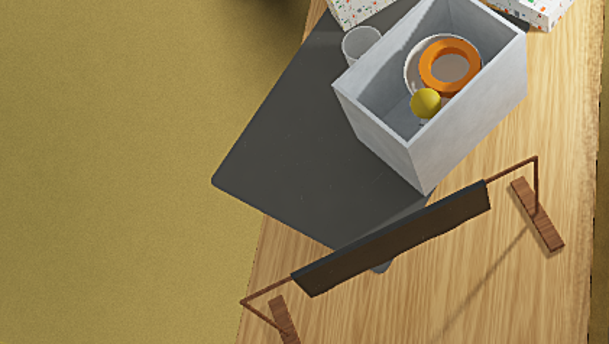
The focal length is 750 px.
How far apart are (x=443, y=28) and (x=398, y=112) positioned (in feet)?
0.640

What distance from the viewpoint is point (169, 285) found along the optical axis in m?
2.548

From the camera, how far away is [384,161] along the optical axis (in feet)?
5.024

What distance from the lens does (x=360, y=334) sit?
4.590 ft

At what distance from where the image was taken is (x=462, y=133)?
1.400 metres

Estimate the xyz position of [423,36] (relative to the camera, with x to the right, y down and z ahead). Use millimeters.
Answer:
(235, -267, 1472)

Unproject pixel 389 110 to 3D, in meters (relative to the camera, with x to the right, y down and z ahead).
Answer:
(0.180, -0.129, 1.569)

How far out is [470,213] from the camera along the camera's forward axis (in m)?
1.244

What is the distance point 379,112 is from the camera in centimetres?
154.5

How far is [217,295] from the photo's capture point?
2.482 metres

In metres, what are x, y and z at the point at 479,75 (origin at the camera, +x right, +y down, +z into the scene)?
(0.308, -0.169, 1.300)

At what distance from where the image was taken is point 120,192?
2.759 m

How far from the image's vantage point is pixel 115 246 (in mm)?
2673
